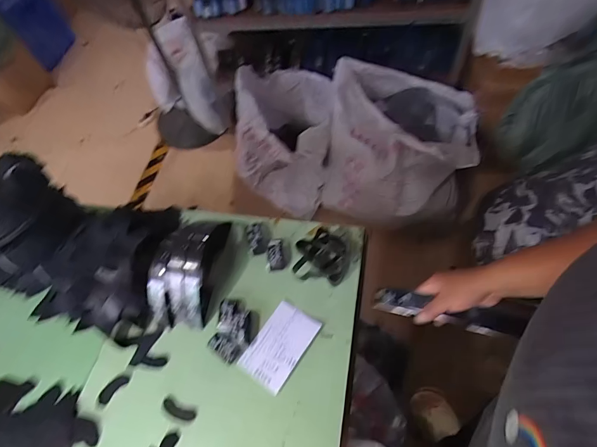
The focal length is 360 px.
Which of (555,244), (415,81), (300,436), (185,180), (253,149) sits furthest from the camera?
(185,180)

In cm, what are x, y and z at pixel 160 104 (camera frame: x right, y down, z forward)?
(-73.4, -63.6, 190.4)

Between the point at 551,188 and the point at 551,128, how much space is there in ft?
0.82

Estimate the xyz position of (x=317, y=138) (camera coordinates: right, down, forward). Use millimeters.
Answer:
(76, -347, 1458)

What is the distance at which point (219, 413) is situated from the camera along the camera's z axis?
67.6cm

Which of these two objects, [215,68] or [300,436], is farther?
[215,68]

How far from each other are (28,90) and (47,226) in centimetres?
177.7

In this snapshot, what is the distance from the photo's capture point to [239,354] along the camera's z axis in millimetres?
707

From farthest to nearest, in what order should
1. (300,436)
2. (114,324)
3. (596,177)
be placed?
(596,177)
(114,324)
(300,436)

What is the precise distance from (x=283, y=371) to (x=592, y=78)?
131.0 centimetres

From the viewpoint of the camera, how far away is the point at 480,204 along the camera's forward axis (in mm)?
1504

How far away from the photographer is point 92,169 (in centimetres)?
204.4

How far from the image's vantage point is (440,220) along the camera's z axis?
4.893ft

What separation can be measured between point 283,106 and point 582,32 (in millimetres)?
1022

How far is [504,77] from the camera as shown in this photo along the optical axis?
3.974 feet

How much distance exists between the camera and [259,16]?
47.69 inches

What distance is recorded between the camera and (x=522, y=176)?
135.2 centimetres

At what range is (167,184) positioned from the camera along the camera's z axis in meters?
1.98

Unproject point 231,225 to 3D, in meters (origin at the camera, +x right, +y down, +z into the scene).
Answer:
(-0.169, 0.006, 0.897)

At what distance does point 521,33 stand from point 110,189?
213.3cm

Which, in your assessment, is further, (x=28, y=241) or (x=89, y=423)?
(x=28, y=241)

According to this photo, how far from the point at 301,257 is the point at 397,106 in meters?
0.89

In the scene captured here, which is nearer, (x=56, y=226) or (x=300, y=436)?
(x=300, y=436)
